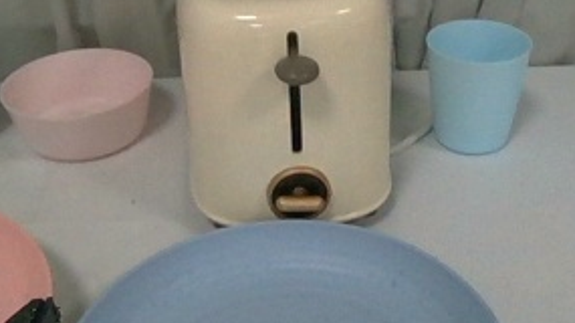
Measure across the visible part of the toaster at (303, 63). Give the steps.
True span ≈ 12.7 cm
Endpoints: (181, 70), (391, 59)
Span in the image = √((391 - 181)² + (70 - 59)²) = 210 px
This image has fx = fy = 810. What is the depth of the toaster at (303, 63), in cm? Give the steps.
Depth = focal length × true span / span in the image = 810 × 12.7 / 210 = 49.0 cm
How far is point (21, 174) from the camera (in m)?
0.60
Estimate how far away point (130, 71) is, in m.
0.67
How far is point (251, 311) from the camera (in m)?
0.46
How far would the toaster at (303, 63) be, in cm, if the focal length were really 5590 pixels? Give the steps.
Depth = focal length × true span / span in the image = 5590 × 12.7 / 210 = 338.1 cm
